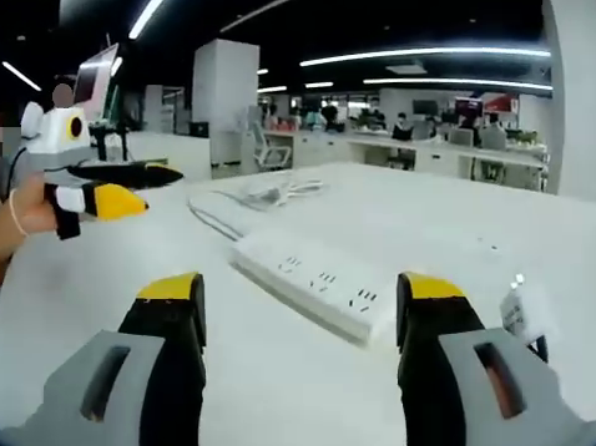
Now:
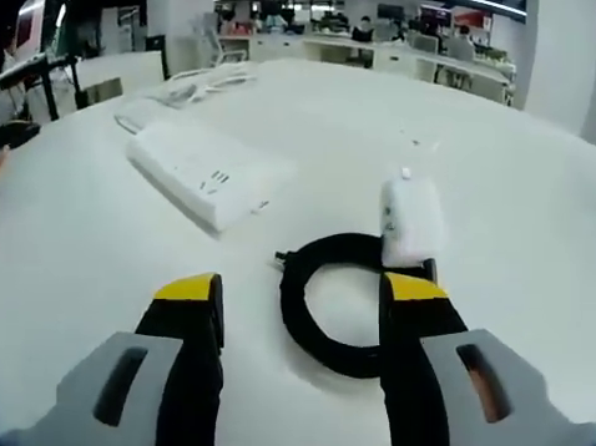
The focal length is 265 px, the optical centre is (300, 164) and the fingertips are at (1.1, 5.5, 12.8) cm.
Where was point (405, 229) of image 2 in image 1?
[528, 320]
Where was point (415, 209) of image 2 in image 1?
[532, 304]
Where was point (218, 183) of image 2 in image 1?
[368, 301]
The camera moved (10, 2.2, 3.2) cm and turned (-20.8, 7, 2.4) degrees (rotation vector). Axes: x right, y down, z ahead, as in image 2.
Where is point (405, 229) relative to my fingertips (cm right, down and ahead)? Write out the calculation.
In image 1: (528, 320)
Lens distortion: too large to triangulate
Depth by eye ≈ 13.4 cm
Right of the camera ≈ 5.8 cm
Down from the camera ≈ 3.6 cm
Offset = (right, down, depth) - fingertips = (5.8, 3.6, 13.4) - (1.1, 5.5, 12.8) = (4.7, -1.9, 0.6) cm
Between the fingers? no
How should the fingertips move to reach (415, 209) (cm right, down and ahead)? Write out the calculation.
In image 1: (532, 304)
Lens distortion: too large to triangulate
Depth by eye ≈ 14.1 cm
Right of the camera ≈ 6.7 cm
Down from the camera ≈ 2.6 cm
Offset = (right, down, depth) - fingertips = (6.7, 2.6, 14.1) - (1.1, 5.5, 12.8) = (5.6, -2.9, 1.3) cm
Between the fingers? no
